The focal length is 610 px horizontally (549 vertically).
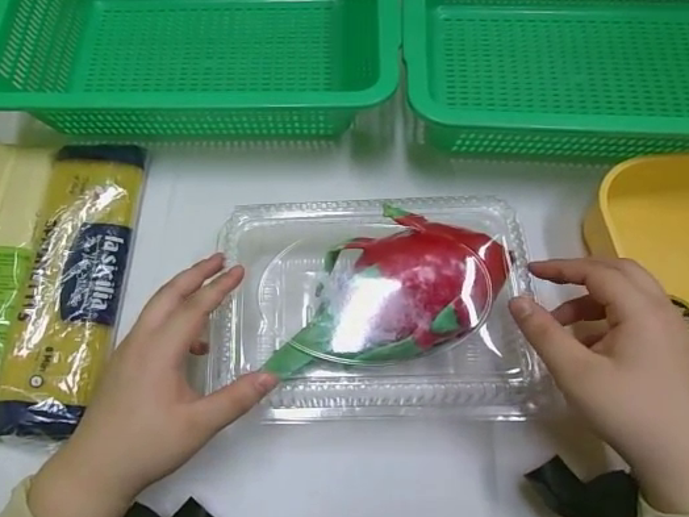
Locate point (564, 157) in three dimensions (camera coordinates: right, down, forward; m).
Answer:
(0.199, -0.103, 0.569)

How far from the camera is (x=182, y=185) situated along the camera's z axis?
1.793 ft

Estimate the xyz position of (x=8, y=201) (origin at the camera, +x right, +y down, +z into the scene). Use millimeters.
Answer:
(-296, -56, 508)

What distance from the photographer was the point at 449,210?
44.2 centimetres

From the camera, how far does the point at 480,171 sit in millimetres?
568

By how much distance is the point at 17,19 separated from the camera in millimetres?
510

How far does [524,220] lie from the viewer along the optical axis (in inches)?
21.54

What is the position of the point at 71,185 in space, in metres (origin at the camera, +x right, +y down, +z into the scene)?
(-0.235, -0.070, 0.501)

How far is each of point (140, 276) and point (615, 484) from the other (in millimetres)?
383

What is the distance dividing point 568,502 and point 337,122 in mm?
362

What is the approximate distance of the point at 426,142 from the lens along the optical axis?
0.572m

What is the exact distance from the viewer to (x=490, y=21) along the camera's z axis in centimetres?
62.0

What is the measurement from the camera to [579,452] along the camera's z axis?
47.1 cm

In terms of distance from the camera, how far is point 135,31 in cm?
60.7
